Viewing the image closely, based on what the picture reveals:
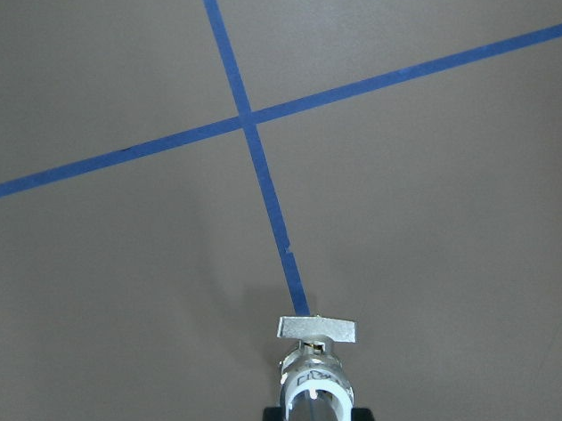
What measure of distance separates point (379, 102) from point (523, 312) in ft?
0.61

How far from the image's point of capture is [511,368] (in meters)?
0.29

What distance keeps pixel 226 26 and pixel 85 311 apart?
9.36 inches

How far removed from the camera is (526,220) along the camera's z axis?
0.996 ft

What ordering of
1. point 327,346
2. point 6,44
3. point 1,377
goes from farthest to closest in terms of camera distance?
point 6,44 → point 1,377 → point 327,346

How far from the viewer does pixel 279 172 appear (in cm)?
30.6

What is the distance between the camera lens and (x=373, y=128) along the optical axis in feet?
1.01

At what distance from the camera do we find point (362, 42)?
0.32 metres

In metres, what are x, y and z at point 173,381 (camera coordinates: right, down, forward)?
(-0.077, 0.122, 0.293)

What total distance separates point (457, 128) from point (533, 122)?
0.06 metres

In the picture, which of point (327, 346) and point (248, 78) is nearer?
point (327, 346)

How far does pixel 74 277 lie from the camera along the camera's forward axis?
29.9cm

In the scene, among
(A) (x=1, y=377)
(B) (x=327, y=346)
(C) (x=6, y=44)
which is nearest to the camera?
(B) (x=327, y=346)

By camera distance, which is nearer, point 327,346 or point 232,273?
point 327,346

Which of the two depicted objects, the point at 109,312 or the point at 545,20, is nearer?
the point at 109,312

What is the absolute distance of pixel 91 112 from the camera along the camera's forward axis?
0.31m

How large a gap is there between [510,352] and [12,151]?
39.5 centimetres

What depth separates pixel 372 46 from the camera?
1.033 ft

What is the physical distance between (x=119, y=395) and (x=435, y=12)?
37.1 centimetres

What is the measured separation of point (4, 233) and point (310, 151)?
23.4cm

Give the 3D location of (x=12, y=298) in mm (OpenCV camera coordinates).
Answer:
(-194, 64, 297)

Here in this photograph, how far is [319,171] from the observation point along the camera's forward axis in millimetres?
306

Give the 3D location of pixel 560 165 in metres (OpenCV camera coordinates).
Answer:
(0.210, -0.034, 0.307)
